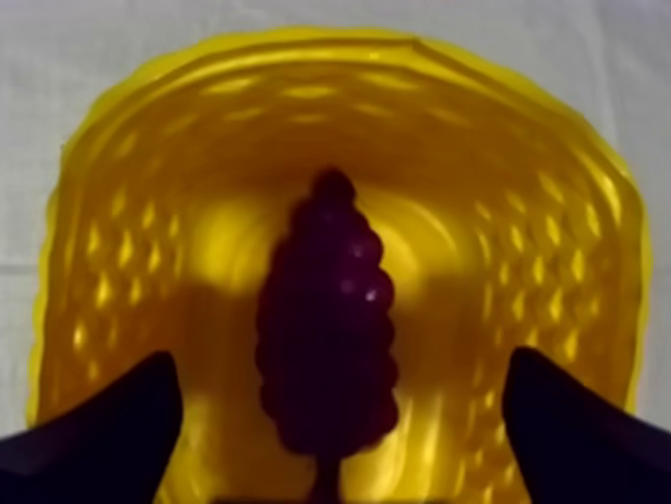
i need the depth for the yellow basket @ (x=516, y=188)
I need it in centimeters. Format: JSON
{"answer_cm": 19.3}
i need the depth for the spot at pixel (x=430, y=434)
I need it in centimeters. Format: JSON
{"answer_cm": 23.5}
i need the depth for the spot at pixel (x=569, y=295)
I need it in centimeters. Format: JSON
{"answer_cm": 18.2}
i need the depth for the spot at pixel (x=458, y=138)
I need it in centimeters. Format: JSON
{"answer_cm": 18.7}
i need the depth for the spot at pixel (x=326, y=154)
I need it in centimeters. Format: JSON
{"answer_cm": 20.8}
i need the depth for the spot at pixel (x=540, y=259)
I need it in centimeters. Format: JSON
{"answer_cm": 19.5}
